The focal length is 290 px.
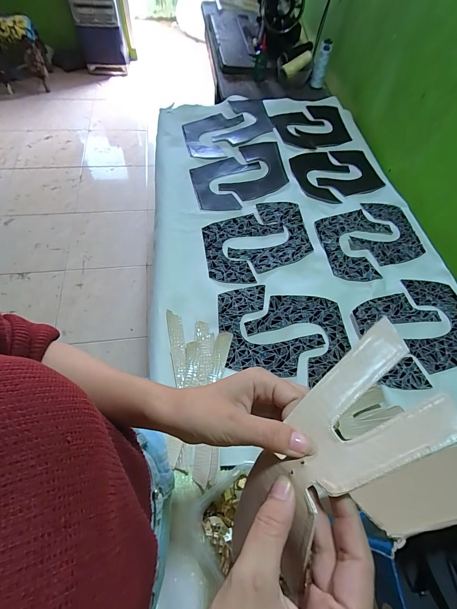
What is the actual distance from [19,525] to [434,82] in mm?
976

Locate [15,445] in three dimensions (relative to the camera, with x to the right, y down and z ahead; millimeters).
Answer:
(-110, 72, 149)

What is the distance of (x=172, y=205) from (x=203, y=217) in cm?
8.2

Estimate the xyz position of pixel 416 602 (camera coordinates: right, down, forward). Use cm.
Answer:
(21.4, 33.9, 33.0)

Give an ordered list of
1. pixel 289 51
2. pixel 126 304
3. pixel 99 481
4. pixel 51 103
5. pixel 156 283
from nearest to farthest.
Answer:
1. pixel 99 481
2. pixel 156 283
3. pixel 289 51
4. pixel 126 304
5. pixel 51 103

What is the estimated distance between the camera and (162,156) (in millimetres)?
791

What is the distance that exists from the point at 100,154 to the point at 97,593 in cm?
222.0

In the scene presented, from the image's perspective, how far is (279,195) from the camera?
0.705 meters

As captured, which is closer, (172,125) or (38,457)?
(38,457)

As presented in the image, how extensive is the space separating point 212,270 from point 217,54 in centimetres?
96.4

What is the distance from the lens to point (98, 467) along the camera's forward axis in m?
0.184

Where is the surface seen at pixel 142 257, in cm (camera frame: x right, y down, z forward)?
(-44.6, -24.2, 151.0)

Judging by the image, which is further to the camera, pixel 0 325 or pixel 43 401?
pixel 0 325

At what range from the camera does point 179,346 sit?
52.5 cm

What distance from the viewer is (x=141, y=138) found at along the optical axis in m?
2.112

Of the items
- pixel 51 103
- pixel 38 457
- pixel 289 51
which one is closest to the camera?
pixel 38 457

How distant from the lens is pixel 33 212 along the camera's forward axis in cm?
159.7

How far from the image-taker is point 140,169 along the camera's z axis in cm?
181.3

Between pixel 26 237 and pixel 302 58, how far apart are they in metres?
1.492

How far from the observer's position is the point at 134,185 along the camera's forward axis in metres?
1.783

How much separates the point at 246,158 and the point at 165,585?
85.8 centimetres

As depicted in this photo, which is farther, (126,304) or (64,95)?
(64,95)

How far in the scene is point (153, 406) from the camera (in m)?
0.232
